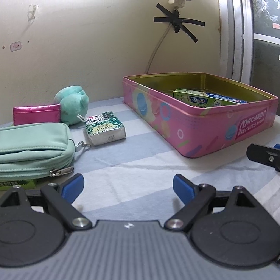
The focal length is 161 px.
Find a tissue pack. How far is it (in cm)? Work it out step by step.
Pixel: (105, 130)
Endpoints: (87, 132), (122, 123)
Size in pixels = sqrt((122 - 87)**2 + (132 - 123)**2) = 36 px
Actual size ~ 5.7 cm
Depth = focal length * actual size / size in pixels = 161 * 5.7 / 36 = 25.5 cm
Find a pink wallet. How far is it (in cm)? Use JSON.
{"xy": [37, 114], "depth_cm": 26.6}
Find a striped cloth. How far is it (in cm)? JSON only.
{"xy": [131, 164], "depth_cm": 20.6}
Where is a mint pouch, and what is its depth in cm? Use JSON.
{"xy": [15, 149], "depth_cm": 16.6}
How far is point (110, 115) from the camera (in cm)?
28.4
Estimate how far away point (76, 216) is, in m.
0.07
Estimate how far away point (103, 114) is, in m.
0.29
